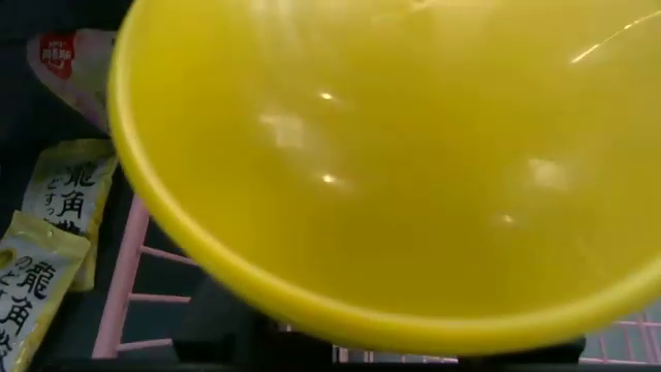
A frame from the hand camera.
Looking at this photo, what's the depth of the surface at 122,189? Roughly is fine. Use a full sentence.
The surface at 122,189 sits 426 millimeters from the camera.
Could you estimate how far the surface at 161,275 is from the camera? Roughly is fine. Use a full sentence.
The surface at 161,275 appears at a camera distance of 381 millimeters.
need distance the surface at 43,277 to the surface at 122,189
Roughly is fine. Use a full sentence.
The 3D distance between the surface at 43,277 and the surface at 122,189 comes to 123 millimeters.
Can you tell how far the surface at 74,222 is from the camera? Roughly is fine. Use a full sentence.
The surface at 74,222 is at a depth of 404 millimeters.
